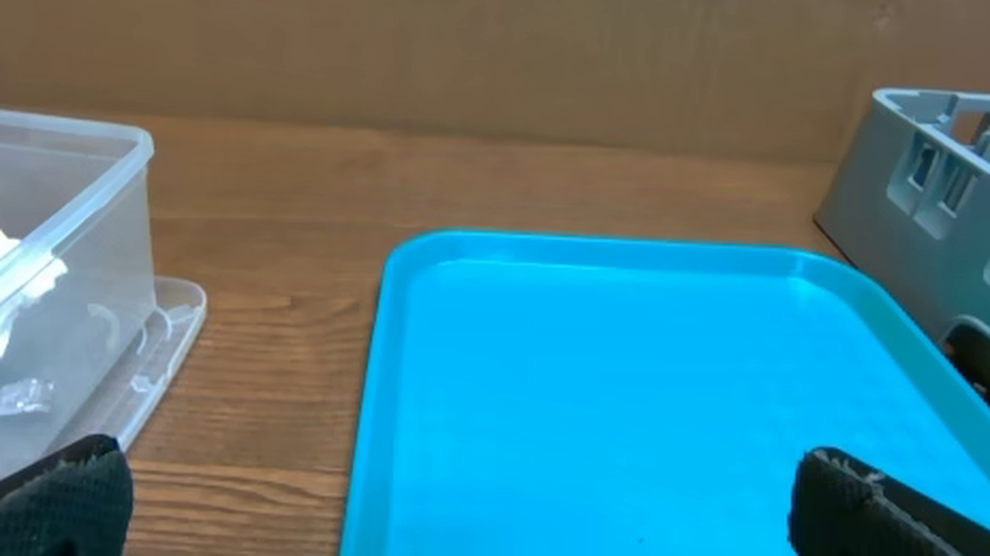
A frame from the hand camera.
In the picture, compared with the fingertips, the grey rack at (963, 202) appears higher.
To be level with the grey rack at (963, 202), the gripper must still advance 29 cm.
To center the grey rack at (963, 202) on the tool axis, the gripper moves 28 cm to the right and 9 cm down.
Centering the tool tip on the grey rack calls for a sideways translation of 28 cm to the right.
